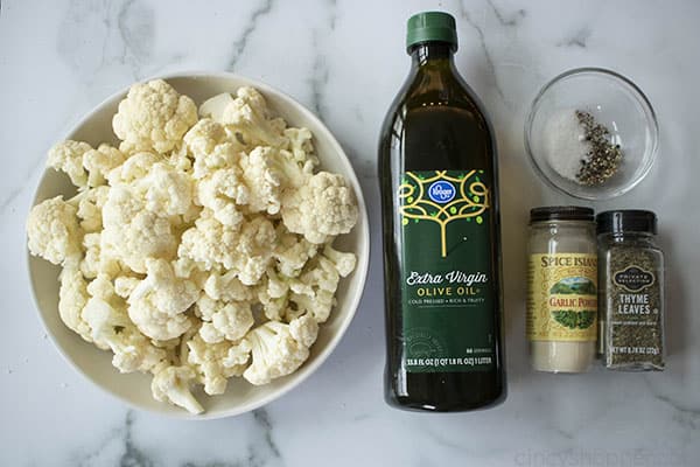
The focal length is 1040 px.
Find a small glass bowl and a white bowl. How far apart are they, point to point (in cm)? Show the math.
Small glass bowl: pixel (607, 112), depth ≈ 78.8 cm
White bowl: pixel (236, 385), depth ≈ 75.1 cm
Offset across the image ≈ 34.4 cm
Depth offset = 78.8 - 75.1 = 3.7 cm
Straight-line distance = √(offset across the image² + depth offset²) = √(34.4² + 3.7²) = 34.6 cm
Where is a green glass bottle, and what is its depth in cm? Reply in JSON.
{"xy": [439, 232], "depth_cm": 71.0}
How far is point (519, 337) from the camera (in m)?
0.77
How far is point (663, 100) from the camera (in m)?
0.79
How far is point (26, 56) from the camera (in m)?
0.80
